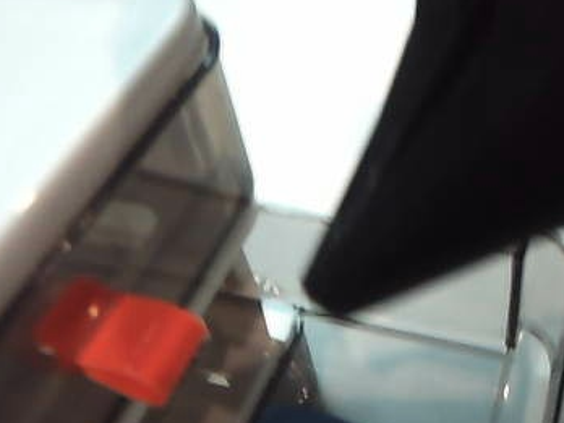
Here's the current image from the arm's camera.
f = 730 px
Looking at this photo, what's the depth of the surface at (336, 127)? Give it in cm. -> 35.1
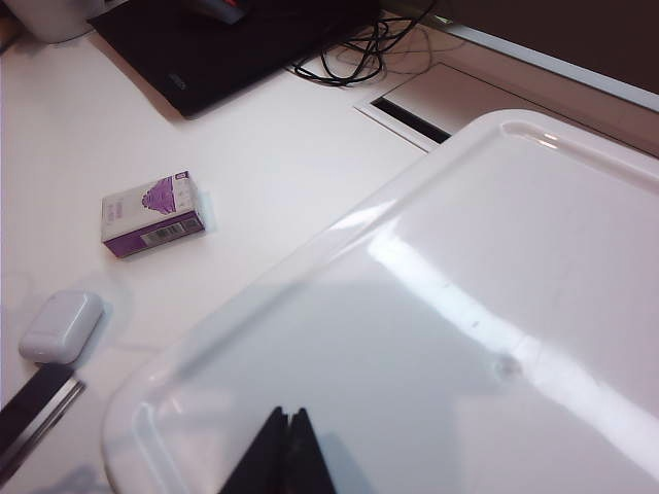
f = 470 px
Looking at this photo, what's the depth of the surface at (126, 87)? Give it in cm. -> 58.3
